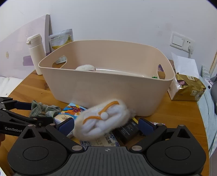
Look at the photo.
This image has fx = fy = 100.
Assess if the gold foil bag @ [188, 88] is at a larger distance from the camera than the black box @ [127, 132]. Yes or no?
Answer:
yes
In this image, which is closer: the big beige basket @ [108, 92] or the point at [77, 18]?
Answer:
The big beige basket @ [108, 92] is closest.
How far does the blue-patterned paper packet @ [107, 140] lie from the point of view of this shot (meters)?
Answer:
Around 0.166 meters.
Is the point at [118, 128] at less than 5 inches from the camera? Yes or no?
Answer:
no
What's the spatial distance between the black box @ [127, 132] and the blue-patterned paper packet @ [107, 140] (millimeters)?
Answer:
Somewhere around 39 millimeters.
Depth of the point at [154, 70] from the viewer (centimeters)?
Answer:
27.9 centimeters, roughly.
